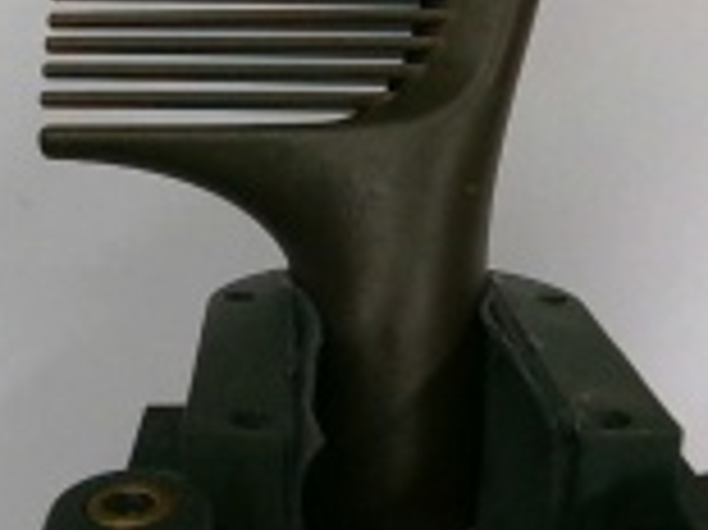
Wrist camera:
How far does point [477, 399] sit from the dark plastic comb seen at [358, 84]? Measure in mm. 33 millimeters
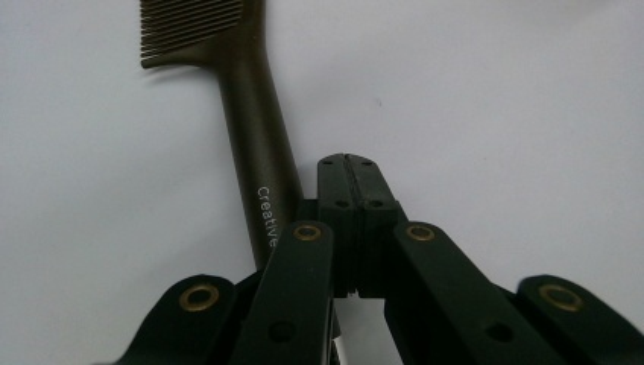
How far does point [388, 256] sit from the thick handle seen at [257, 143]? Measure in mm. 48 millimeters
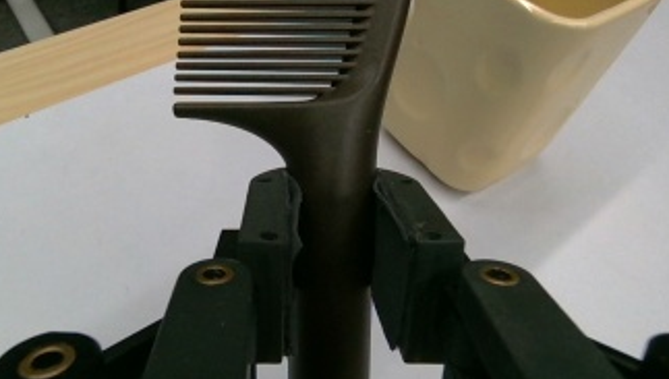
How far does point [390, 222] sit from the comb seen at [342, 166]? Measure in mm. 16 millimeters
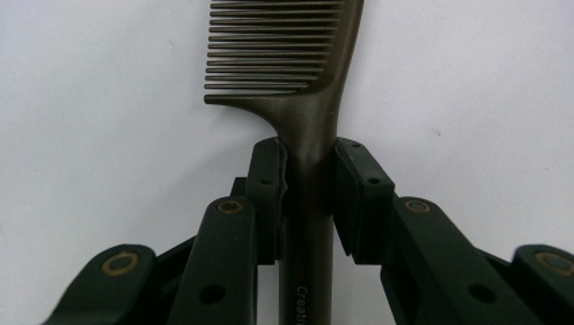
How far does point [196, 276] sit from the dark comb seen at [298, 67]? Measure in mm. 66 millimeters
